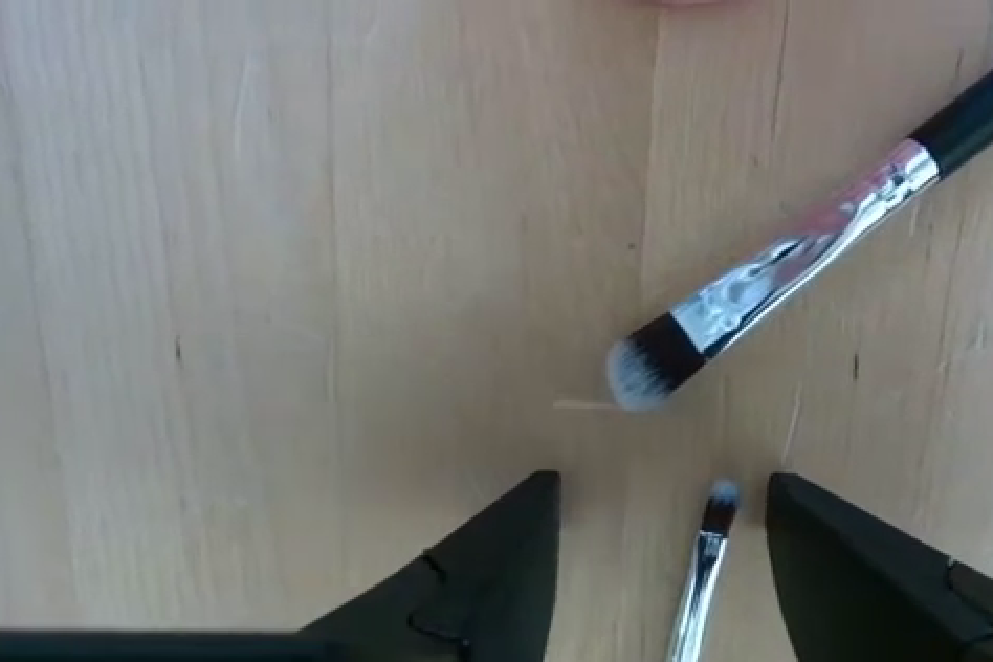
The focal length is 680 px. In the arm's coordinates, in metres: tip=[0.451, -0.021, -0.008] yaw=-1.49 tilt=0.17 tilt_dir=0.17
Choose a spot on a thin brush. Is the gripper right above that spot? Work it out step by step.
Thin brush: pixel (656, 359)
Where the gripper would land: (661, 502)
Offset right in the image ≈ -0.002 m
Offset up in the image ≈ 0.024 m
Image right, in the arm's axes = (cos(yaw), sin(yaw)) = (cos(-1.49), sin(-1.49)) = (0.081, -0.997)
Image up, in the arm's axes = (-sin(yaw), cos(yaw)) = (0.997, 0.081)
Move = offset right × image right + offset up × image up = -0.002 × (0.081, -0.997) + 0.024 × (0.997, 0.081) = (0.024, 0.004) m
Target = tip + move = (0.451, -0.021) + (0.024, 0.004) = (0.475, -0.017) m
Distance to move = √(0.024² + 0.004²) = 0.024 m
Lined up (within 0.02 m)? 0.024 ≥ 0.02, so no
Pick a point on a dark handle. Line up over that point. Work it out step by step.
Dark handle: pixel (977, 133)
Where the gripper would land: (661, 502)
Offset right in the image ≈ 0.039 m
Offset up in the image ≈ 0.055 m
Image right, in the arm's axes = (cos(yaw), sin(yaw)) = (cos(-1.49), sin(-1.49)) = (0.081, -0.997)
Image up, in the arm's axes = (-sin(yaw), cos(yaw)) = (0.997, 0.081)
Move = offset right × image right + offset up × image up = 0.039 × (0.081, -0.997) + 0.055 × (0.997, 0.081) = (0.058, -0.034) m
Target = tip + move = (0.451, -0.021) + (0.058, -0.034) = (0.509, -0.055) m
Distance to move = √(0.058² + (-0.034)²) = 0.067 m
Lined up already (within 0.02 m)? 0.067 ≥ 0.02, so no
